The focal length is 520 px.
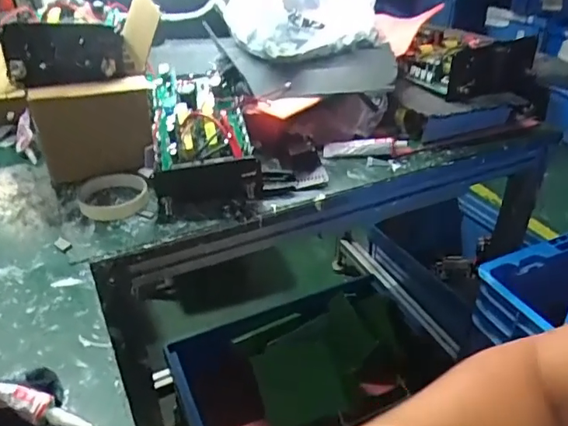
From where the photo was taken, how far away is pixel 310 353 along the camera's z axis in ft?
3.659

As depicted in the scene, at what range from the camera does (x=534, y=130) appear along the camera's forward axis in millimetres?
850

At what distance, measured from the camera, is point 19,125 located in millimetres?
796

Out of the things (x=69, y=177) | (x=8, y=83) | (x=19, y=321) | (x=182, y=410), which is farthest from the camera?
(x=182, y=410)

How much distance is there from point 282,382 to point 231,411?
0.396ft

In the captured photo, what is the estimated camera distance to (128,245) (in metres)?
0.589

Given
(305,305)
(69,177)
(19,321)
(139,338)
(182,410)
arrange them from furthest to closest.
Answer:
1. (305,305)
2. (182,410)
3. (69,177)
4. (139,338)
5. (19,321)

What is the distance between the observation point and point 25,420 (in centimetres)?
39.0

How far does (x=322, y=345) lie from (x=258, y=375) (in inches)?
6.07

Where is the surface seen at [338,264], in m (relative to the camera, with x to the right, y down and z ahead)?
(0.170, 0.161, 1.610)

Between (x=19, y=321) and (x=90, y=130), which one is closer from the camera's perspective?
(x=19, y=321)

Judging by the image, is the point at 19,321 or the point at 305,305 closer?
the point at 19,321

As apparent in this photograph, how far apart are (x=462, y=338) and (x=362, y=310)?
0.259m

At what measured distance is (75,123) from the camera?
2.255ft

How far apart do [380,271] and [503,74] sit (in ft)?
2.564

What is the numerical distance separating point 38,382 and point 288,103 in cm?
50.4

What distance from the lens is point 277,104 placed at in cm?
74.8

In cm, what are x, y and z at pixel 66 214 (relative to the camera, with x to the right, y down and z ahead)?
(-27.1, 0.1, 64.2)

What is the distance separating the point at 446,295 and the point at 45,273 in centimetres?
98.1

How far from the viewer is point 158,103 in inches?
29.64

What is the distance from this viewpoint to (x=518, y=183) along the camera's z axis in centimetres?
88.8

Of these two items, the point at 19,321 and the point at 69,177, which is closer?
the point at 19,321

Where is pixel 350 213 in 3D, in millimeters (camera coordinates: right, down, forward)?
(94, 1, 727)
